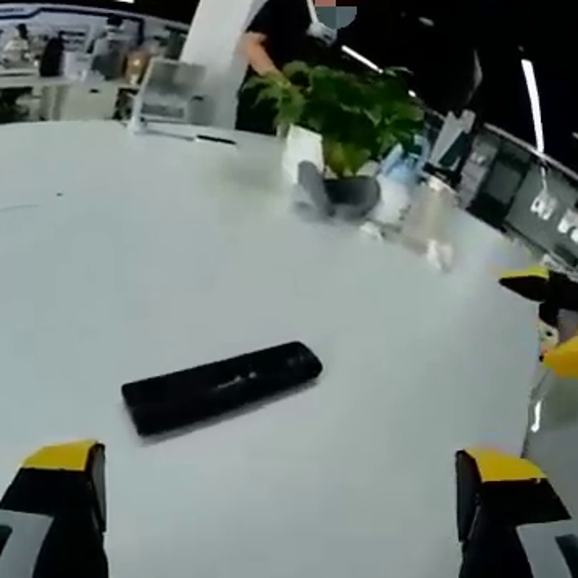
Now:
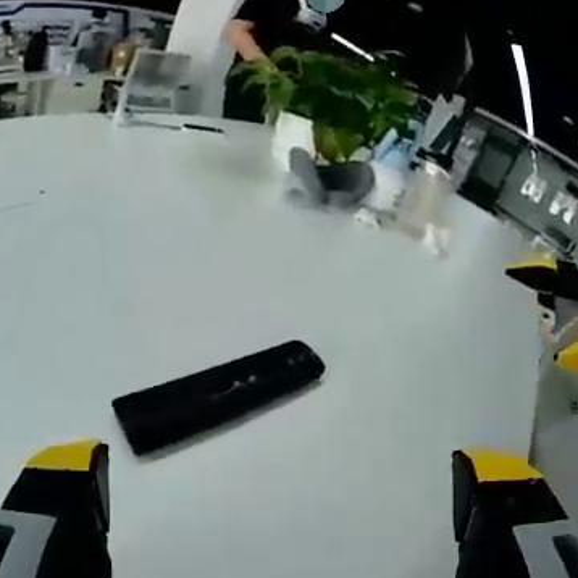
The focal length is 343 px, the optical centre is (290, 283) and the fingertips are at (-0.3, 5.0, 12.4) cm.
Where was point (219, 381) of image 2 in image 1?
[221, 374]
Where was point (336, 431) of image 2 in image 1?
[332, 428]
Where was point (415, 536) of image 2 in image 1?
[416, 537]
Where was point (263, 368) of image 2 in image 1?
[264, 366]
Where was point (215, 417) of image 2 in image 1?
[217, 407]
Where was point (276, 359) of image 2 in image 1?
[277, 358]
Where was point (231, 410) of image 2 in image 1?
[233, 402]
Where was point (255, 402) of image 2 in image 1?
[256, 396]
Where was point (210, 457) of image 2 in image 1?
[213, 446]
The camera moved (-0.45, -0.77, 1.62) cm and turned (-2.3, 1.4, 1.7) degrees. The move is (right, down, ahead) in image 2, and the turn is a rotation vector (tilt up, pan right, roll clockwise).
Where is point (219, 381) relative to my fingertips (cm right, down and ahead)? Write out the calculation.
Same point in image 1: (221, 374)
Lens distortion: small
Corrected for the turn = (221, 374) rotated by (2.3, -1.4, -1.7) degrees = (215, 362)
Disparity in y = 362 - 381 = -19 px
Pixels from centre = 362 - 283 = 79 px
Depth = (focal length · move down - pixels from centre · move ahead) / disparity = (343 · (-0.77) - 79 · 1.62) / (-19) = (-264.11 - 127.98) / (-19) = -392.09 / (-19) = 20.6 cm
Right of the camera ≈ -4.5 cm
Down from the camera ≈ 6.2 cm
From the fingertips = (right, down, depth) - fingertips = (-4.5, 6.2, 20.6) - (-0.3, 5.0, 12.4) = (-4.2, 1.2, 8.2) cm
Between the fingers? no
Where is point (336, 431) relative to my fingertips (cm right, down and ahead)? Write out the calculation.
Same point in image 1: (332, 428)
Lens distortion: too large to triangulate
Depth by eye ≈ 21.8 cm
Right of the camera ≈ 3.2 cm
Down from the camera ≈ 10.2 cm
From the fingertips = (right, down, depth) - fingertips = (3.2, 10.2, 21.8) - (-0.3, 5.0, 12.4) = (3.5, 5.2, 9.4) cm
Between the fingers? no
